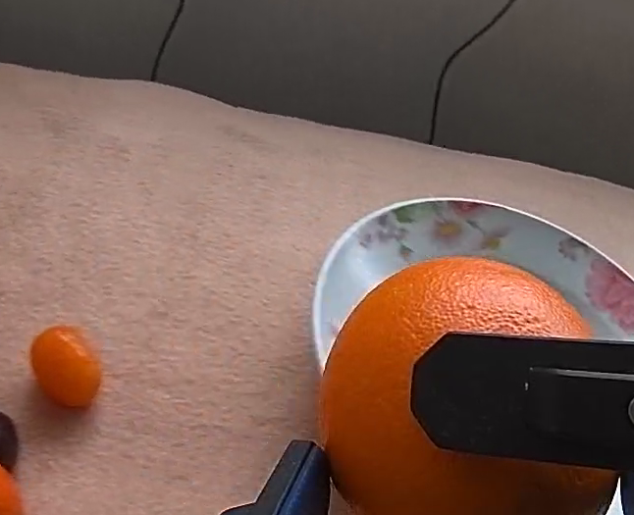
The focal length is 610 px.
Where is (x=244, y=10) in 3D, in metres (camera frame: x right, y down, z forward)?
(-0.064, -0.189, 0.442)

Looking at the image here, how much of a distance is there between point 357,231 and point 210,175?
3.76 inches

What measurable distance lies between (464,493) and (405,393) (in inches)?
0.83

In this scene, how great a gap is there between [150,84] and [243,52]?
136 millimetres

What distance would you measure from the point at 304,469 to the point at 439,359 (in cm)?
3.5

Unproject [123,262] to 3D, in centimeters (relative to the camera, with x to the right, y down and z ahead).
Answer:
(-8.3, 0.1, 24.6)

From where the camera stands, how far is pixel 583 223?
0.357 m

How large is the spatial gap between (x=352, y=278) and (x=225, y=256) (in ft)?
0.204

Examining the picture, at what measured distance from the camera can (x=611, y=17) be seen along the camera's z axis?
1.470ft

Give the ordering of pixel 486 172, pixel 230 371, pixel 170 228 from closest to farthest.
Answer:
pixel 230 371 < pixel 170 228 < pixel 486 172

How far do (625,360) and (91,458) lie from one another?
0.170m

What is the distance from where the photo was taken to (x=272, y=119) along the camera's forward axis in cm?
35.6

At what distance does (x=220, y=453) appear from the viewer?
0.647ft

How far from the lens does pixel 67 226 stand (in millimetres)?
252

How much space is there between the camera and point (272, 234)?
0.280 metres

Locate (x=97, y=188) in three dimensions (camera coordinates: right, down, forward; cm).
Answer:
(-10.5, -3.3, 27.3)

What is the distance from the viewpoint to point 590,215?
0.368m

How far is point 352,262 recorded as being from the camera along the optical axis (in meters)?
0.238

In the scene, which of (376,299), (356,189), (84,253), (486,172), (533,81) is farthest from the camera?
(533,81)

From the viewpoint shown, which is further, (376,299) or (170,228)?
(170,228)

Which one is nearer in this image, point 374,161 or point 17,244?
point 17,244

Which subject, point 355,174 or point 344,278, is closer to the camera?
point 344,278

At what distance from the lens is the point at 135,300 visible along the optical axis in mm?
236
